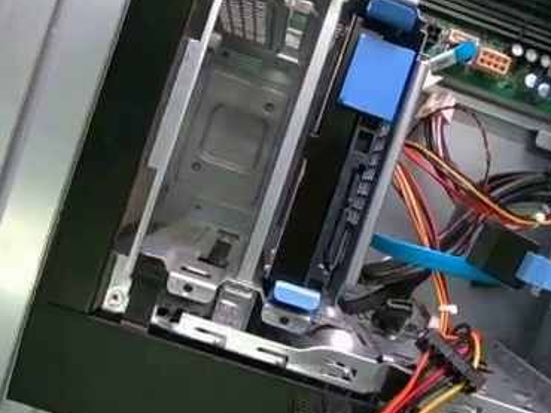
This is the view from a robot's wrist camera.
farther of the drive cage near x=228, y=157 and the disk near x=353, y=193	The drive cage.
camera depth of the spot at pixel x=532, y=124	0.36 meters.
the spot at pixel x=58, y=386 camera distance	0.20 meters.
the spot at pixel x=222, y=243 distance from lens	0.31 meters.
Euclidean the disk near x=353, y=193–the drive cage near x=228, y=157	0.16 meters.
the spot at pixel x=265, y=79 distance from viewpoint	0.36 meters.
